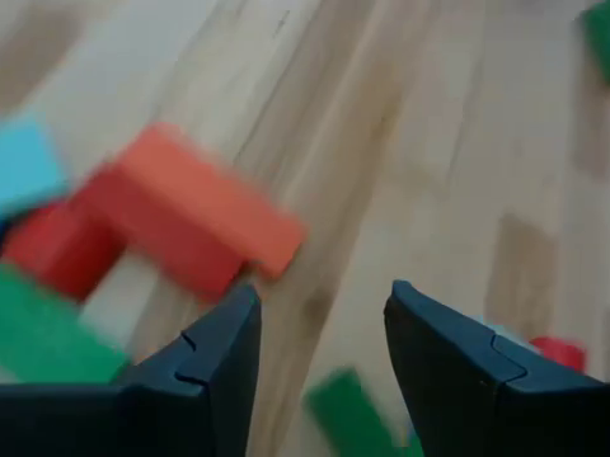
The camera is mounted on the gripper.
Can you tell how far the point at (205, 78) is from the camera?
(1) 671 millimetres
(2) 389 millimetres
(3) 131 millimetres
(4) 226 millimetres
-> 4
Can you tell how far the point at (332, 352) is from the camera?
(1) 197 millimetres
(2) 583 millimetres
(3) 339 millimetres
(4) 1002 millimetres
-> 1
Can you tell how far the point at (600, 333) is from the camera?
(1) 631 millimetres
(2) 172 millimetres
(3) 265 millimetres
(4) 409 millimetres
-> 3
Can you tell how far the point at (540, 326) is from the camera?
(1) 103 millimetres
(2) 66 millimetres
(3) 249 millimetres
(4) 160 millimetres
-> 3
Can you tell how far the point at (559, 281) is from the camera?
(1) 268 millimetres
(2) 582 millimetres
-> 1
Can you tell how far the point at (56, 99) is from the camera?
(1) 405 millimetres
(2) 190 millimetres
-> 2
